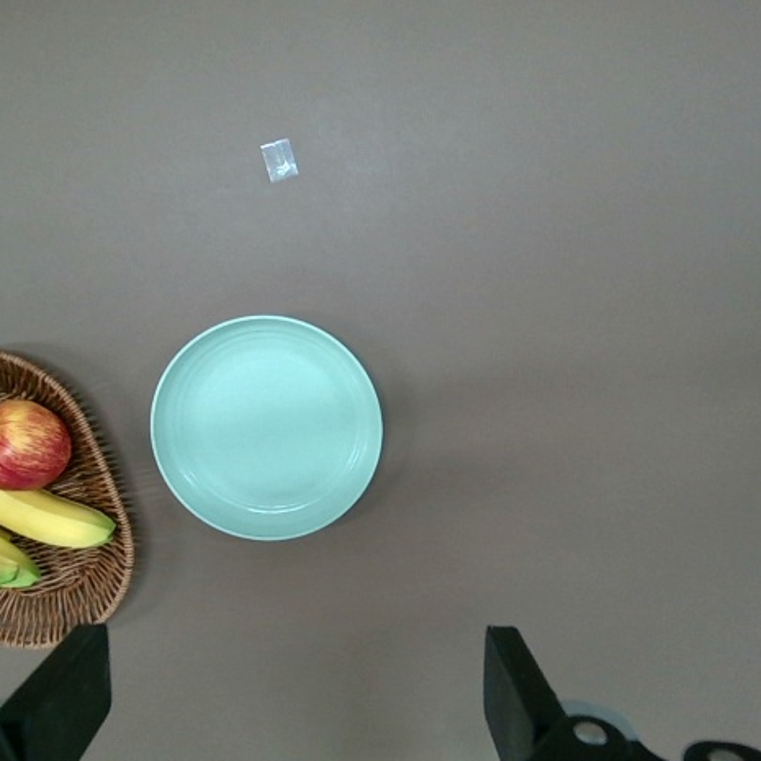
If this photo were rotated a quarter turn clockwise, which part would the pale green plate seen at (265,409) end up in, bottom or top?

Top.

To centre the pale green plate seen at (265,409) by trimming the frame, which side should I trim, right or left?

Right.

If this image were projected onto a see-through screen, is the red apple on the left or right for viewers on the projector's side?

Left.

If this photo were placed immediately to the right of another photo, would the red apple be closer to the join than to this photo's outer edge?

Yes.

